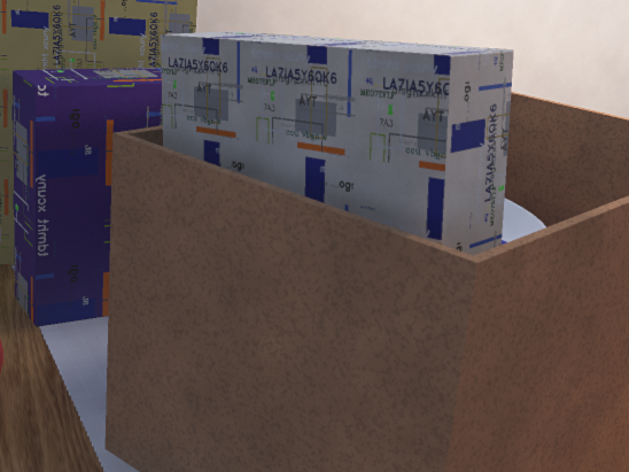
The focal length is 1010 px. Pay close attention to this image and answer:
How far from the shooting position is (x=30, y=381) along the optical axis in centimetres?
76.3

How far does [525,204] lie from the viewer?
0.86 metres

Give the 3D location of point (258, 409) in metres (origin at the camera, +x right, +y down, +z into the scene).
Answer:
(-0.032, 0.098, 0.572)

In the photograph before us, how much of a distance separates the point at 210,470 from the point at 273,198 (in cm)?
18.5

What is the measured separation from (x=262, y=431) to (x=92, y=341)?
0.991 ft

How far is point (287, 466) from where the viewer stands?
56.5 centimetres

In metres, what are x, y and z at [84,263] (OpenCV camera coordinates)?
(-0.194, 0.023, 0.852)

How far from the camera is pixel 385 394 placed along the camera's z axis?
0.51 m

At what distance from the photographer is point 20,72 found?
2.689ft

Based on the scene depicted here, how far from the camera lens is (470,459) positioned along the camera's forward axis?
509 millimetres

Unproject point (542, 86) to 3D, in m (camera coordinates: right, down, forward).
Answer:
(0.331, -0.217, 1.476)

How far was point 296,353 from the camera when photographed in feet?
1.78

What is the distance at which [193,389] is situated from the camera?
608 millimetres

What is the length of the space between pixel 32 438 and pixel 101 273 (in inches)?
8.01

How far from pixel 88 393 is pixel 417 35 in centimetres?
80.0

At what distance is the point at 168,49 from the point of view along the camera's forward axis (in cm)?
60.5

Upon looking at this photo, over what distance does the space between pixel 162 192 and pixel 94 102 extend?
0.817ft
